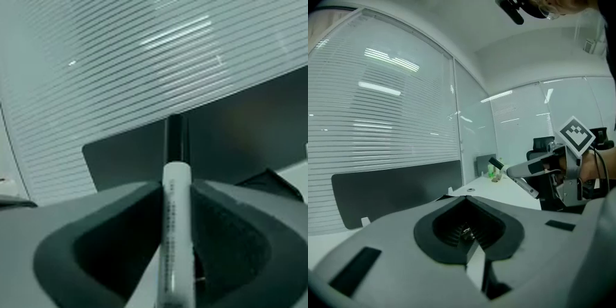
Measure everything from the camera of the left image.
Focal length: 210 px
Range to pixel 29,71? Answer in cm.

around 70.9 cm

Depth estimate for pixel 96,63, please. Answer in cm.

around 62.3 cm

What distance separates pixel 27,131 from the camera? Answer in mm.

around 780 mm

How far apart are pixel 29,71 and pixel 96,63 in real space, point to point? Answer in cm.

around 30.8 cm

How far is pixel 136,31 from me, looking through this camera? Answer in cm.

around 55.6 cm

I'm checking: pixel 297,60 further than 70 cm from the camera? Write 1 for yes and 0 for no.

0

